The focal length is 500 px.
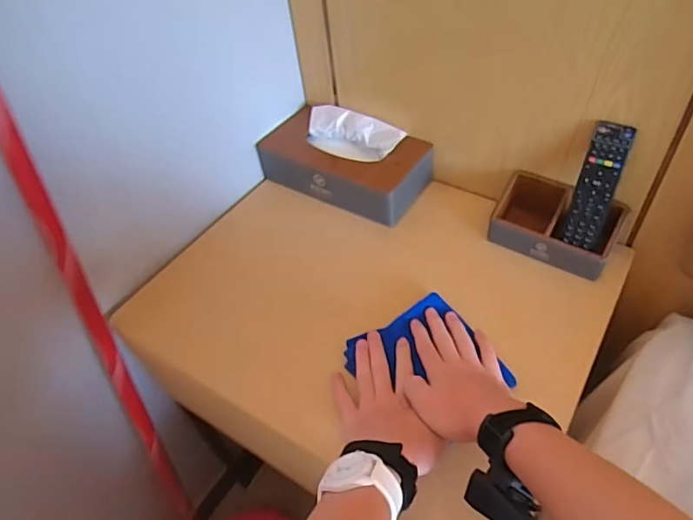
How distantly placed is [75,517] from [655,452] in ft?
2.71

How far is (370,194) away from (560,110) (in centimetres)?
27.8

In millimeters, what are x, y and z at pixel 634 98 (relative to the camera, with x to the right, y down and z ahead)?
(321, -180, 543)

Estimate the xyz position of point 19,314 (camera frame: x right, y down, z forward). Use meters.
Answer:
(-0.389, 0.065, 0.627)

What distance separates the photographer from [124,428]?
2.740 ft

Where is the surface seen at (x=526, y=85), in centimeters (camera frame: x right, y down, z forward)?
(21.8, -21.2, 59.8)

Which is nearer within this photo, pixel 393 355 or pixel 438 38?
pixel 393 355

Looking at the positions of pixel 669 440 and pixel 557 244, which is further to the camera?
pixel 557 244

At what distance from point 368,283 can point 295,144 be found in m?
0.26

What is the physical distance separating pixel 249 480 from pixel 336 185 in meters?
0.78

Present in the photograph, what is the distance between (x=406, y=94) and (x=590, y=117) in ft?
0.90

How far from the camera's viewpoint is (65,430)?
2.365ft

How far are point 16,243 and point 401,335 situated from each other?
18.81 inches

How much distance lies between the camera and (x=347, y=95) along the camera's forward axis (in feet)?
2.68

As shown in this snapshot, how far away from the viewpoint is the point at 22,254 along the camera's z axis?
25.20 inches

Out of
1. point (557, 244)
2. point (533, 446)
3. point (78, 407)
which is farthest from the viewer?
point (78, 407)

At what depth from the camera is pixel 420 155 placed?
744 mm

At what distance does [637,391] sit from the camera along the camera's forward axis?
594 mm

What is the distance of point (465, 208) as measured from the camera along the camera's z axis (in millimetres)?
773

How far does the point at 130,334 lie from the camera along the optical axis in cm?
66.1

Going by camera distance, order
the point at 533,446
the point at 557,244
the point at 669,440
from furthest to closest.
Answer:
1. the point at 557,244
2. the point at 669,440
3. the point at 533,446

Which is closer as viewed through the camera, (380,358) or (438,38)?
(380,358)

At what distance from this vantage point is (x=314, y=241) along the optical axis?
78.1cm
